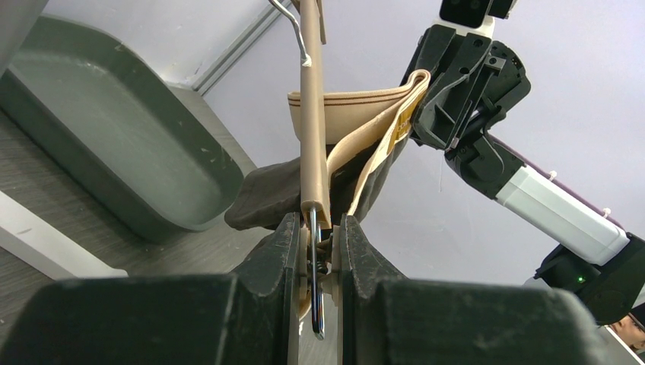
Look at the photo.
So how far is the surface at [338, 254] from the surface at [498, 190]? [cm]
36.2 centimeters
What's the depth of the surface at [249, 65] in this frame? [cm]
84.2 centimeters
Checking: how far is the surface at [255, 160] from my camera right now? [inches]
34.3 inches
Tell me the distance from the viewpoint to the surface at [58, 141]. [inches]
13.8 inches
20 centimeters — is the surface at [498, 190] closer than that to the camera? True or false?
false
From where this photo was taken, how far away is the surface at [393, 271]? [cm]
8.3 centimeters
